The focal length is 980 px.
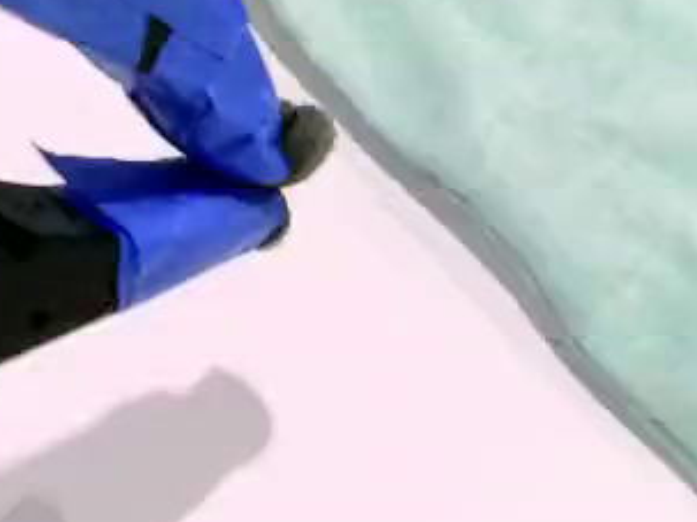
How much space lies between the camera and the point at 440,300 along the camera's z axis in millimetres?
177

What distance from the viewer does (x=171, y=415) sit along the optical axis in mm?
174

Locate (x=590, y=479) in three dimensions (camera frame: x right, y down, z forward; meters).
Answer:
(0.038, 0.037, 0.154)

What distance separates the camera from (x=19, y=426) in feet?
0.584

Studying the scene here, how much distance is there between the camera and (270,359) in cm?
17.6

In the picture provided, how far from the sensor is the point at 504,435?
0.161 meters

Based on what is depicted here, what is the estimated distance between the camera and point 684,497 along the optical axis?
0.492 feet

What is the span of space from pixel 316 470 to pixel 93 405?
0.043 m

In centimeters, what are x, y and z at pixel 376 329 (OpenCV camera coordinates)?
(0.5, 1.4, 17.6)

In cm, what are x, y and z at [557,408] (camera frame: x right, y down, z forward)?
(3.4, 2.7, 16.1)

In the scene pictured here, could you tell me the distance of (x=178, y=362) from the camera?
0.589 feet

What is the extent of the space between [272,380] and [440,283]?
0.117 ft

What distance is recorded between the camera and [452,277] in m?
0.179

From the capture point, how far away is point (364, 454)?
0.163 m
